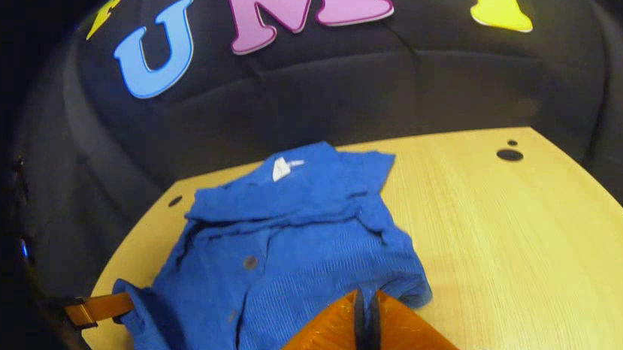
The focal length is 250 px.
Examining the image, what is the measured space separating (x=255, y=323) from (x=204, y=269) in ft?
0.508

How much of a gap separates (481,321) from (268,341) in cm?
20.4

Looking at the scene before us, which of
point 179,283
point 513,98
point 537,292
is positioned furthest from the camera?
point 513,98

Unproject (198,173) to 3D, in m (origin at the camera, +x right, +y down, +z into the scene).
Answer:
(-0.389, -0.016, 0.766)

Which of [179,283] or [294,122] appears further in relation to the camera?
[294,122]

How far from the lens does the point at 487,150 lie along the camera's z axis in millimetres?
378

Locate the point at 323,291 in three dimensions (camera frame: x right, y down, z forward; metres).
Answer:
(0.007, 0.134, 0.222)

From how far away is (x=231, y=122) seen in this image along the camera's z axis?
0.617m

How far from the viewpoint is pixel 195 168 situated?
0.756m

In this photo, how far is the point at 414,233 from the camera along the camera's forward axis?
0.267 m

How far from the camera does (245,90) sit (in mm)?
544

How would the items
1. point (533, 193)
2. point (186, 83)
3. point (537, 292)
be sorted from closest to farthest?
point (537, 292), point (533, 193), point (186, 83)

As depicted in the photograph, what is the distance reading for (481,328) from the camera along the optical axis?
13.0 centimetres

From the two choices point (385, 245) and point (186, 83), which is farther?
point (186, 83)

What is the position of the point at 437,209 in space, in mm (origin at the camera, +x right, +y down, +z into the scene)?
(168, 51, 289)

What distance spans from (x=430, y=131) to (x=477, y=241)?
1.224 ft

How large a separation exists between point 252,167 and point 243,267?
1.399 feet

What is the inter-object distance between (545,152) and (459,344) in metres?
0.437

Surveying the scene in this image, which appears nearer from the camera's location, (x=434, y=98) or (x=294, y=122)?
(x=434, y=98)

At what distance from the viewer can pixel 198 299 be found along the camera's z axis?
26.8 centimetres

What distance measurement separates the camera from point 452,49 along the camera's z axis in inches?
14.44

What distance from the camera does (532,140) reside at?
0.355m

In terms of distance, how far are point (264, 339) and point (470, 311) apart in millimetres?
203
